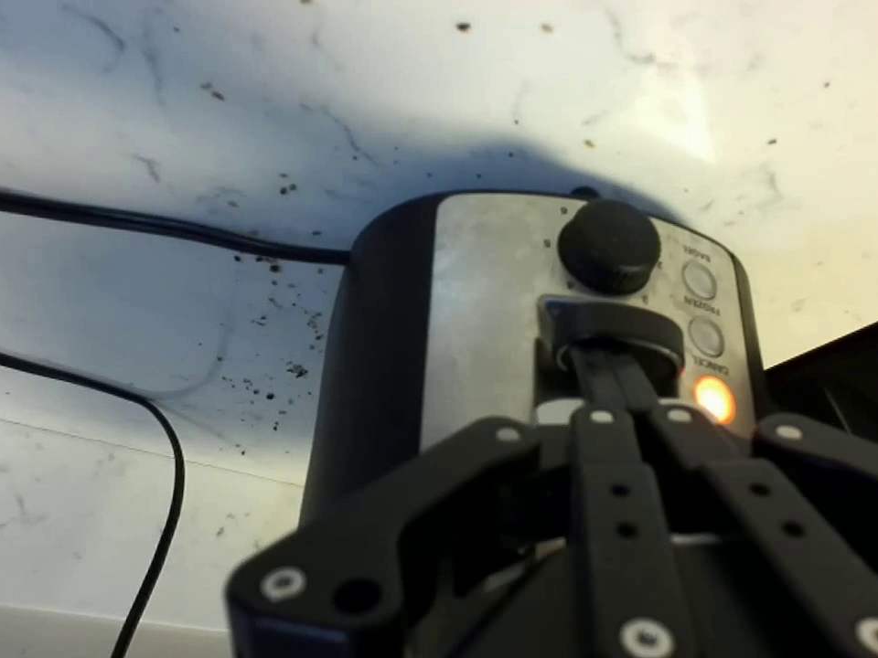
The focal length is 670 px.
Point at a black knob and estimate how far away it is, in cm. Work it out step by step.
Pixel: (609, 240)
Endpoints: (567, 223), (652, 269)
Span in the image = √((652 - 567)² + (269 - 223)²) = 97 px
Real span ≈ 2.9 cm
Depth = focal length · real span / span in the image = 670 · 2.9 / 97 = 20.0 cm
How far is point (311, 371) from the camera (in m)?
0.361
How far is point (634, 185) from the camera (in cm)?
22.8
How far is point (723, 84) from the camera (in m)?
0.192
